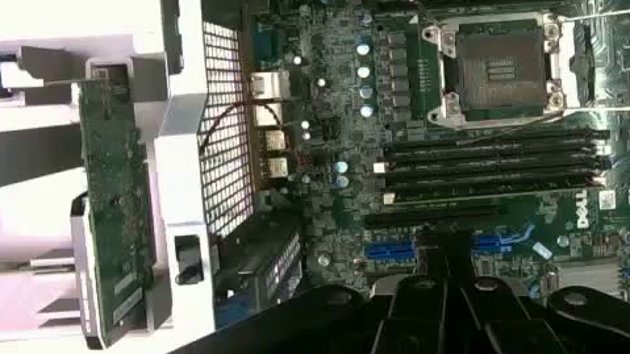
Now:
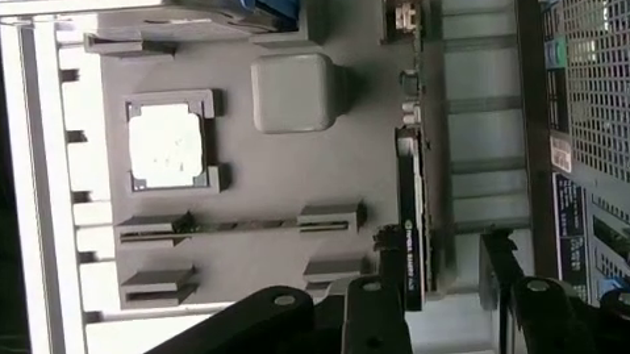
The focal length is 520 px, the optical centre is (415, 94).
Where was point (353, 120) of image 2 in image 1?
hidden
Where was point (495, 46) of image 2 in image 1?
hidden
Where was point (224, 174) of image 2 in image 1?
out of view
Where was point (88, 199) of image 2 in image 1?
out of view
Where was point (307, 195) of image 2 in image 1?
[56, 238]
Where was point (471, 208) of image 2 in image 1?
hidden
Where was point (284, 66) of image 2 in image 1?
out of view
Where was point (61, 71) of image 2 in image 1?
out of view
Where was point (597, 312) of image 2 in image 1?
on the gripper
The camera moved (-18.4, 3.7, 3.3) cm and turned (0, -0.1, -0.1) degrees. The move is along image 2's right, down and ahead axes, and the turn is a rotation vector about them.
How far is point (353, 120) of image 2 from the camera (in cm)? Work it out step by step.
In image 1: hidden, so can't triangulate
Depth ~ 32.9 cm
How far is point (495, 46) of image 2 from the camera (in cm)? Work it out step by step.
In image 1: hidden, so can't triangulate
Depth ~ 33.6 cm
